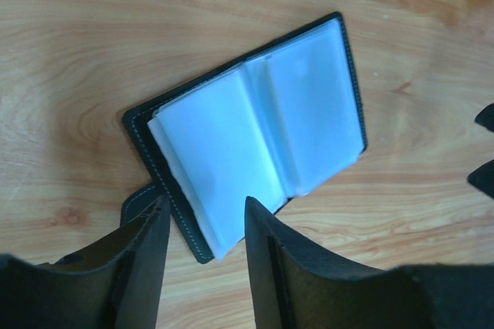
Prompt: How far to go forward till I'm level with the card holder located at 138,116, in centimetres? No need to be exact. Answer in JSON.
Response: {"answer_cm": 3}

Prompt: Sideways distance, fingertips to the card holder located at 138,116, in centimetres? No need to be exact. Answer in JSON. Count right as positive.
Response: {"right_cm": -3}

